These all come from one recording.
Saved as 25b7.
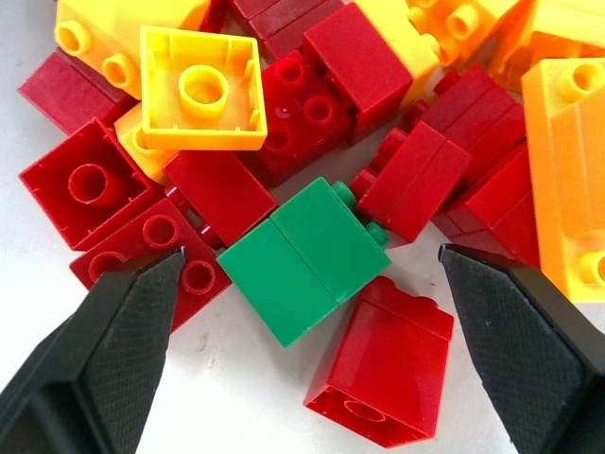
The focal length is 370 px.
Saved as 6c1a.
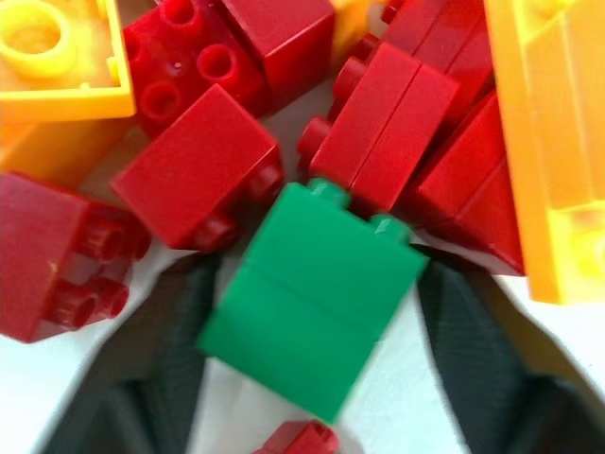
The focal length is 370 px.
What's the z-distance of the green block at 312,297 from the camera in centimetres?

That's 7.7 cm.

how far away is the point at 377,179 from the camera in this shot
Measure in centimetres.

It's about 8.1 cm away.

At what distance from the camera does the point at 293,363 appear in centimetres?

That's 7.6 cm.

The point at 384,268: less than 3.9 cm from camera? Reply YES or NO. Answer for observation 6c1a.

NO

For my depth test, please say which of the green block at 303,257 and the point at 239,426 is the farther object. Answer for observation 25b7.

The point at 239,426 is deeper.

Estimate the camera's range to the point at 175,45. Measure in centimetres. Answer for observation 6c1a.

8.4 cm, roughly.

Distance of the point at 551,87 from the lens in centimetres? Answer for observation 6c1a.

Looks like 6.6 cm.

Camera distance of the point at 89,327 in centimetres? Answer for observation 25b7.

Its depth is about 6.4 cm.

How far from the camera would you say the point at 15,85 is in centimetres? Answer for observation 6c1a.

Estimated at 6.6 cm.

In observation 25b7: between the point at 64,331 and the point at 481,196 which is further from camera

the point at 481,196

